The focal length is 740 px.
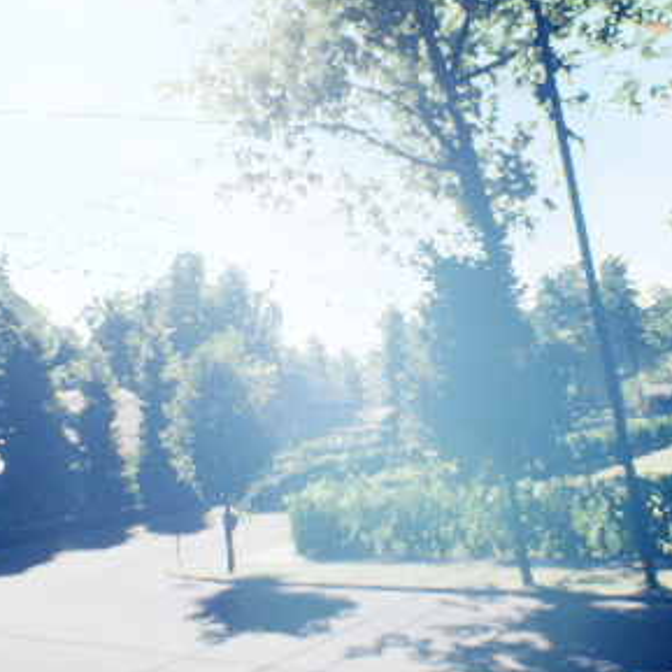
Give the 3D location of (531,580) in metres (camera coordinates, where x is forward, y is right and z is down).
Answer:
(16.01, 3.85, 4.85)

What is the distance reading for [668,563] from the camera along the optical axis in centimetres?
1666

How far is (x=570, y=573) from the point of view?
54.3 feet

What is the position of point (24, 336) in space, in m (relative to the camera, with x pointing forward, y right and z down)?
(35.19, -15.30, -0.06)

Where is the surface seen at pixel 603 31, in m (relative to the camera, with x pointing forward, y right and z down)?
(20.40, 7.22, -8.39)

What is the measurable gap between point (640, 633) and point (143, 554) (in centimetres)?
1827

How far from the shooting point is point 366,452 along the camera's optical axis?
58.7 metres

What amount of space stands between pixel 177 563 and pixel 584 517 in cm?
1163

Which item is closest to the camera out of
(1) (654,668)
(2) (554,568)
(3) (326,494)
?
(1) (654,668)

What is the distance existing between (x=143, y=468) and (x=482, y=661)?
29893 millimetres

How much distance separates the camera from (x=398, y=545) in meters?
21.5

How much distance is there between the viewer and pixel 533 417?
16.4m

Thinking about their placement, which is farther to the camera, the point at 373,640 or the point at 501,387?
the point at 501,387

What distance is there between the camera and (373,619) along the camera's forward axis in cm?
1449

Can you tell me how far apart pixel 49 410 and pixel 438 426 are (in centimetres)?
2586

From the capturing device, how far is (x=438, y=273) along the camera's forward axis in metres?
17.6

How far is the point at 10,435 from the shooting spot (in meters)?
34.0

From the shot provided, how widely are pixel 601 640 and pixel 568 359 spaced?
5642mm

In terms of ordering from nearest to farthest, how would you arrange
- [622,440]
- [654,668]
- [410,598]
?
[654,668] → [622,440] → [410,598]

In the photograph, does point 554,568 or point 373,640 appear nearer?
point 373,640

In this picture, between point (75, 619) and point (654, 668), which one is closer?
point (654, 668)

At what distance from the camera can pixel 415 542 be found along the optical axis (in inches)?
795

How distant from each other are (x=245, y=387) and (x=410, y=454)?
44.7 meters
